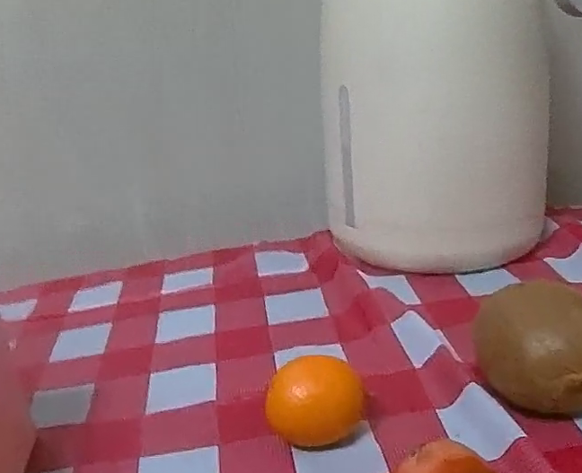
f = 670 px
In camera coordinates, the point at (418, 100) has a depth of 31.9 cm.
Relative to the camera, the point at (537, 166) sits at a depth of 35.0 cm.
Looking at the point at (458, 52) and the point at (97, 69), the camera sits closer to the point at (458, 52).
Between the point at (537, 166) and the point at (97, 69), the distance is 28.1 cm.
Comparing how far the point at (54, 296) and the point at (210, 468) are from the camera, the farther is the point at (54, 296).
